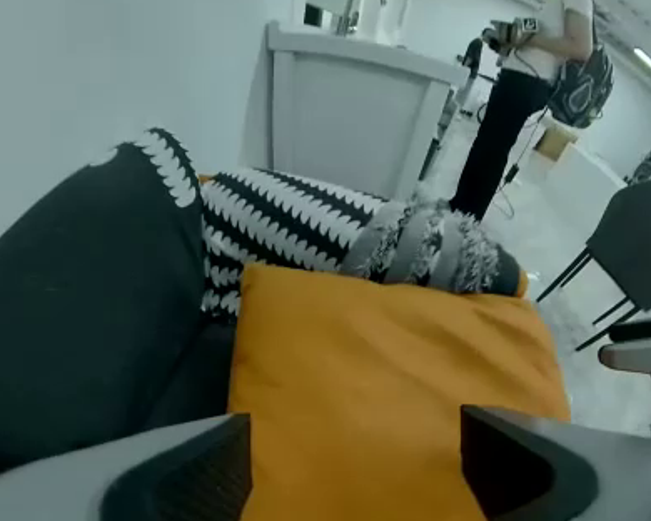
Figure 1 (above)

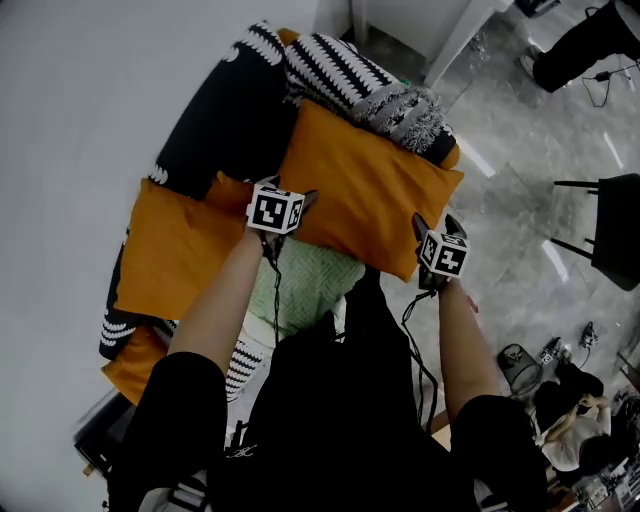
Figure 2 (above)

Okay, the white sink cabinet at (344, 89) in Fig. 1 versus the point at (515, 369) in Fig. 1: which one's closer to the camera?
point at (515, 369) in Fig. 1
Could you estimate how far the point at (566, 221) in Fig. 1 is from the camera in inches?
69
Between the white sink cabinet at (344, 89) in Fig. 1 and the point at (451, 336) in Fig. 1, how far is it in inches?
25
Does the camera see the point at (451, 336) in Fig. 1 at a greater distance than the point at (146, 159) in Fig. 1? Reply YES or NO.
NO
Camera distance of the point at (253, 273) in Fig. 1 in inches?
12
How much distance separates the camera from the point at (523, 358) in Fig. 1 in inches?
9
